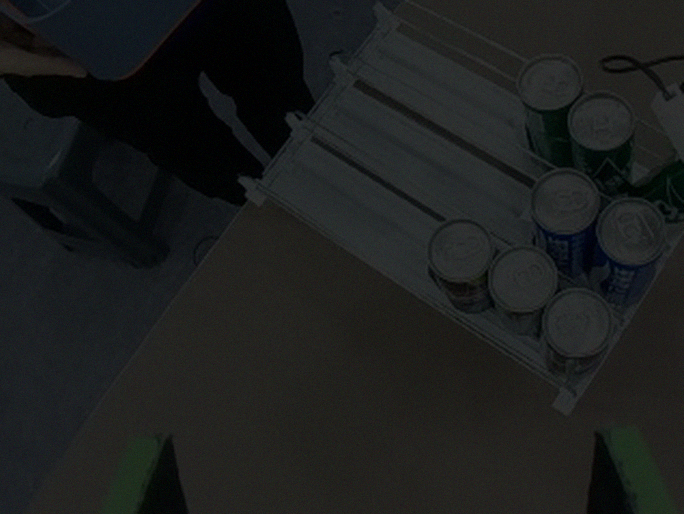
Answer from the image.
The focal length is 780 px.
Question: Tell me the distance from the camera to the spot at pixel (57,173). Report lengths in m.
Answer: 1.46 metres.

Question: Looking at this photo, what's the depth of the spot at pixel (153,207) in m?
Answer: 1.78 metres.

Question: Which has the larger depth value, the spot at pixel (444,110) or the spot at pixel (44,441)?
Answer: The spot at pixel (44,441).

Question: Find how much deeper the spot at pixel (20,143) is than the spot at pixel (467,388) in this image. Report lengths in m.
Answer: 0.83 metres.

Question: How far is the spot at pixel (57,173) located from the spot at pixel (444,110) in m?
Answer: 0.98 metres.

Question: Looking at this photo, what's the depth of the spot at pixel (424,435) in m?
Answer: 0.67 metres.

